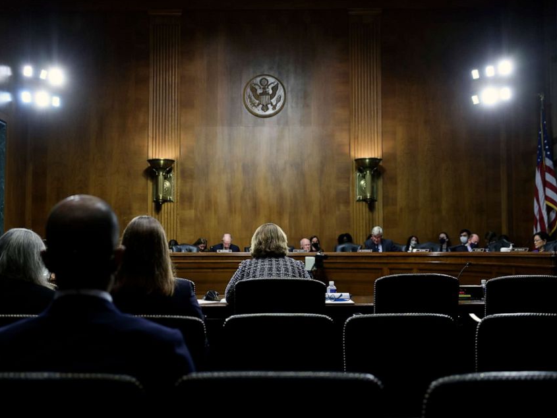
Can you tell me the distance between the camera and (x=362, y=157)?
1101cm

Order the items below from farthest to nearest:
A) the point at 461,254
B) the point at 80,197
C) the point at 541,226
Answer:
the point at 541,226 → the point at 461,254 → the point at 80,197

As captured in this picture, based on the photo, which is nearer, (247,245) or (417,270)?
(417,270)

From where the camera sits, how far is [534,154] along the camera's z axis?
10.8 metres

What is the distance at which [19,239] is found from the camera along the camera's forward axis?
9.03 feet

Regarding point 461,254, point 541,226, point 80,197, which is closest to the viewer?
point 80,197

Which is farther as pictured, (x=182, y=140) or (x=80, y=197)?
(x=182, y=140)

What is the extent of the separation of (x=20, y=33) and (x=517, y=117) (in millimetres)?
9628

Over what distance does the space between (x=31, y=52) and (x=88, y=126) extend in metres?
1.83

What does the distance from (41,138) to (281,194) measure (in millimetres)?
4889

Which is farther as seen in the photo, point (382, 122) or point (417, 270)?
point (382, 122)

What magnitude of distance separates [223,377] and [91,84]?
36.4 ft

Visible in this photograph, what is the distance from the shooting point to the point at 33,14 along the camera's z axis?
11097mm

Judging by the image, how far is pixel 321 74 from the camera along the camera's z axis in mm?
11286

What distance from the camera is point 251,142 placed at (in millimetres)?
11212

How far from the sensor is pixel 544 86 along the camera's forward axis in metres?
10.7

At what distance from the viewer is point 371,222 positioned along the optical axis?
11.1 metres

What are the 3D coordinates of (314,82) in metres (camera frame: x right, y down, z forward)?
(0.72, -2.50, 11.28)

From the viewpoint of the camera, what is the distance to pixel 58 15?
441 inches

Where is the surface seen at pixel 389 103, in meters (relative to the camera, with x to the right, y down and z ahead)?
(2.18, -2.08, 11.28)

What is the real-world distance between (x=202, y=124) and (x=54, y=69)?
286 cm

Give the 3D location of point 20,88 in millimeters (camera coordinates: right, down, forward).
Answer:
(-4901, -2295, 10668)

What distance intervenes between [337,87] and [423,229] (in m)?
3.25
